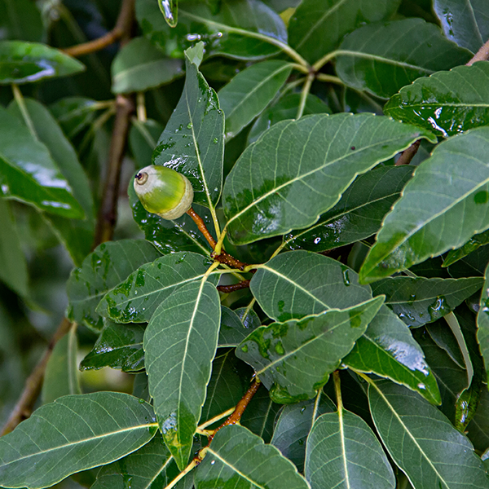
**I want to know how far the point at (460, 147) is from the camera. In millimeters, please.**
about 187 mm

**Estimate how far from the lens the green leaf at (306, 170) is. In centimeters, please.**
about 19.6 cm

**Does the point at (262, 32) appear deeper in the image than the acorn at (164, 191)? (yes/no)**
yes

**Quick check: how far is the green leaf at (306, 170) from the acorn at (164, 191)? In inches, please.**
about 1.7 in

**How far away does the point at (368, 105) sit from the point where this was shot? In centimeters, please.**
about 28.7 cm

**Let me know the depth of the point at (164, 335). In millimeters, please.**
about 202 mm

